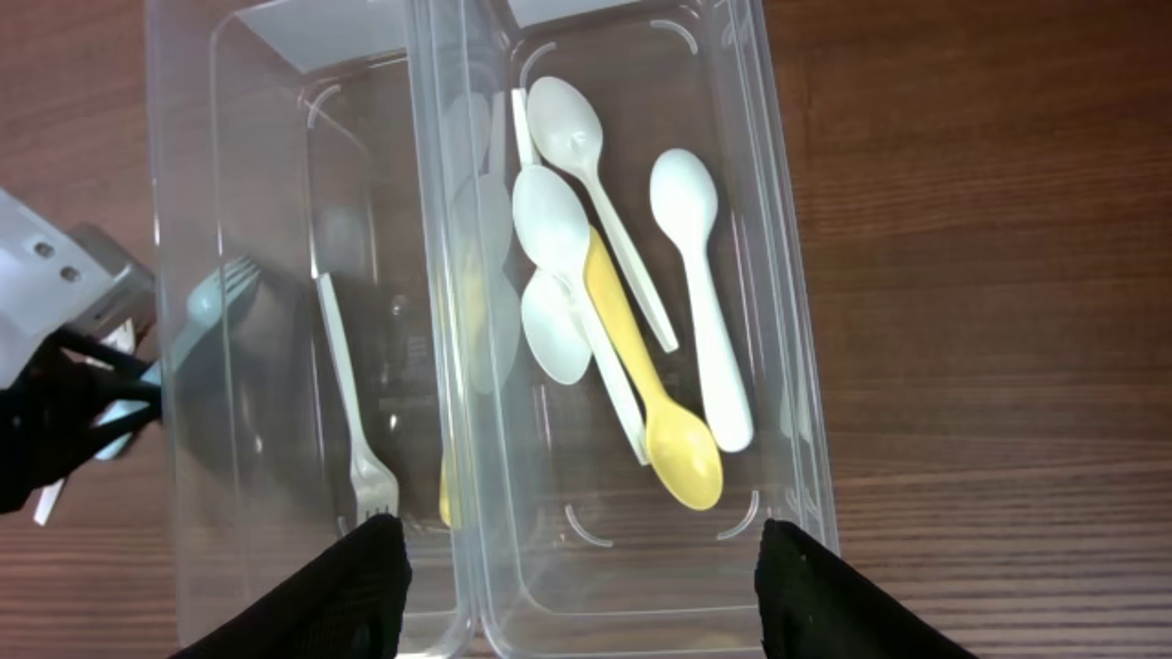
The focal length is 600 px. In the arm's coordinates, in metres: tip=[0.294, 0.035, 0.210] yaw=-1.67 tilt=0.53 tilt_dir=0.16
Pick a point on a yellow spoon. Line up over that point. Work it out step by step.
Yellow spoon: at (682, 445)
Going straight down, the gripper lands at: (643, 431)
Error right in the image ~ 0.019 m
Error up in the image ~ -0.006 m
Image right, in the arm's axes = (cos(yaw), sin(yaw)) = (cos(-1.67), sin(-1.67)) = (-0.099, -0.995)
Image up, in the arm's axes = (-sin(yaw), cos(yaw)) = (0.995, -0.099)
Move = error right * image right + error up * image up = 0.019 * (-0.099, -0.995) + (-0.006) * (0.995, -0.099) = (-0.008, -0.018) m
Goal = tip + move = (0.294, 0.035) + (-0.008, -0.018) = (0.286, 0.017) m
Length of the move = sqrt((-0.008)**2 + (-0.018)**2) = 0.01970 m
Lined up before moving (within 0.02 m)? 0.01970 < 0.02, so yes
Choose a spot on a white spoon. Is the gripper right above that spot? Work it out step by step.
White spoon: at (685, 202)
Going straight down, the gripper lands at: (643, 431)
Error right in the image ~ 0.021 m
Error up in the image ~ 0.118 m
Image right, in the arm's axes = (cos(yaw), sin(yaw)) = (cos(-1.67), sin(-1.67)) = (-0.099, -0.995)
Image up, in the arm's axes = (-sin(yaw), cos(yaw)) = (0.995, -0.099)
Move = error right * image right + error up * image up = 0.021 * (-0.099, -0.995) + 0.118 * (0.995, -0.099) = (0.115, -0.033) m
Goal = tip + move = (0.294, 0.035) + (0.115, -0.033) = (0.409, 0.002) m
Length of the move = sqrt(0.115**2 + (-0.033)**2) = 0.120 m
Lined up (within 0.02 m)? 0.120 >= 0.02, so no
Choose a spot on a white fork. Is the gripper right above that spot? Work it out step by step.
White fork: at (372, 478)
Going straight down, the gripper lands at: (643, 431)
Error right in the image ~ -0.153 m
Error up in the image ~ -0.030 m
Image right, in the arm's axes = (cos(yaw), sin(yaw)) = (cos(-1.67), sin(-1.67)) = (-0.099, -0.995)
Image up, in the arm's axes = (-sin(yaw), cos(yaw)) = (0.995, -0.099)
Move = error right * image right + error up * image up = -0.153 * (-0.099, -0.995) + (-0.030) * (0.995, -0.099) = (-0.015, 0.155) m
Goal = tip + move = (0.294, 0.035) + (-0.015, 0.155) = (0.279, 0.190) m
Length of the move = sqrt((-0.015)**2 + 0.155**2) = 0.156 m
Lined up (within 0.02 m)? 0.156 >= 0.02, so no
